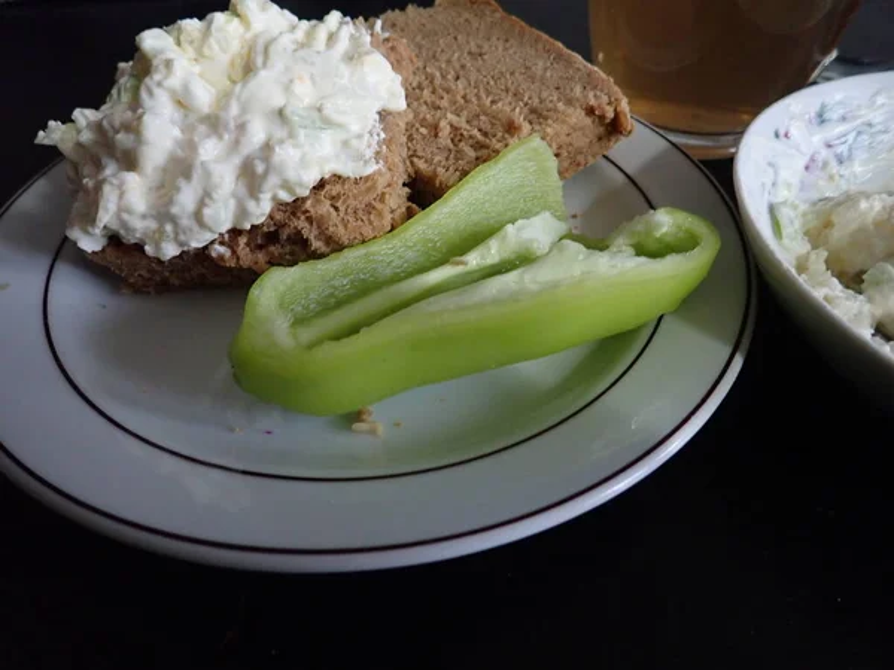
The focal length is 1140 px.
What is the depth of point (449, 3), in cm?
37.7
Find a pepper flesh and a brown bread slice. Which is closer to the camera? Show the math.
Pepper flesh: pixel (492, 320), depth ≈ 25.9 cm
Brown bread slice: pixel (291, 222), depth ≈ 28.8 cm
Comparison: 25.9 < 28.8
Answer: pepper flesh
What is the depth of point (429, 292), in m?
0.270
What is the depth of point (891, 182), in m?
0.329
